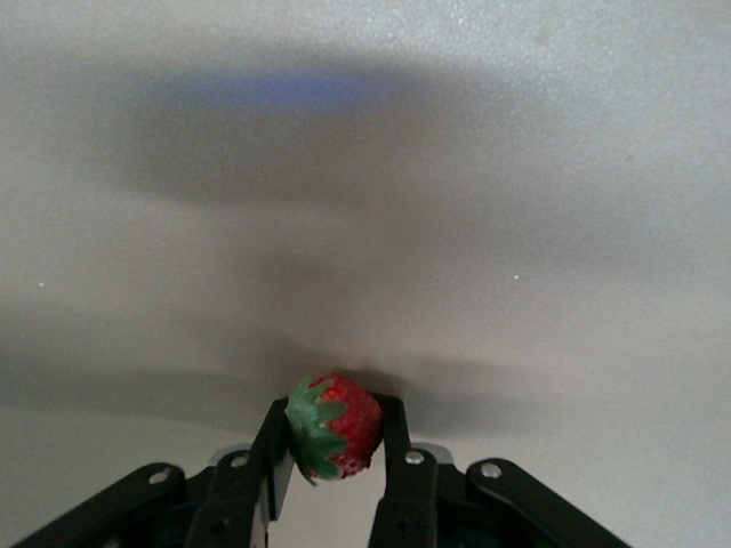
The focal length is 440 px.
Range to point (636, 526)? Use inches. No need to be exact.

7 in, roughly.

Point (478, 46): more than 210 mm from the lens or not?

Nope.

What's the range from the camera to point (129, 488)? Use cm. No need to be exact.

Its depth is about 11 cm.

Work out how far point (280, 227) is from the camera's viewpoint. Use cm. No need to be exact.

It's about 13 cm away.

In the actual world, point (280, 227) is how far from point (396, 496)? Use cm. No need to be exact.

My estimate is 8 cm.

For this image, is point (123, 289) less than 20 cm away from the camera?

Yep.

